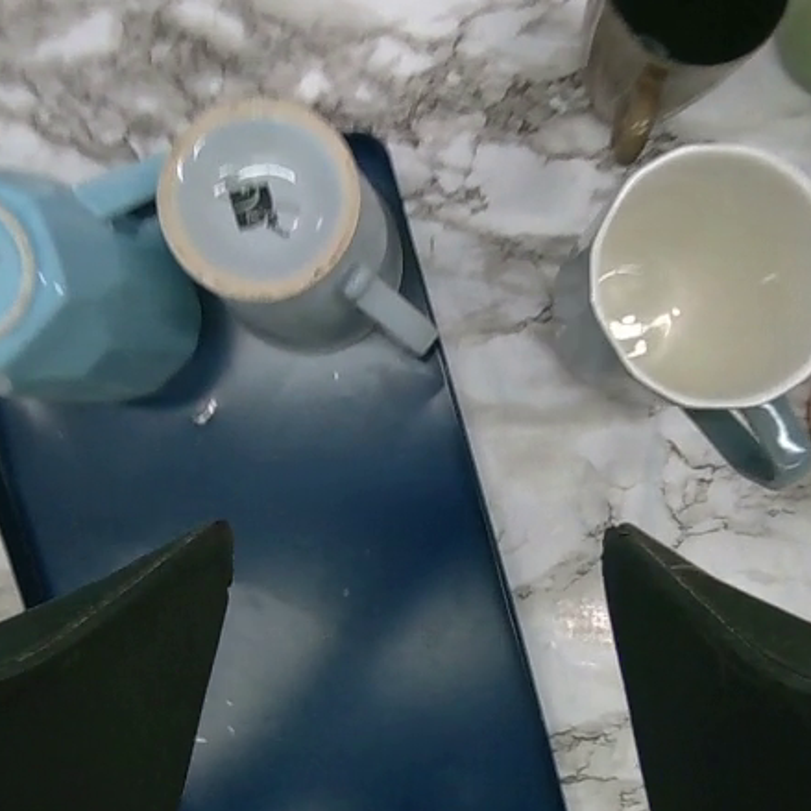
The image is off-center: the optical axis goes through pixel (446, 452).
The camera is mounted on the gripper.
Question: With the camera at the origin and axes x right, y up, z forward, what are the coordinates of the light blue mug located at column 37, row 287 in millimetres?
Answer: (-125, 51, 220)

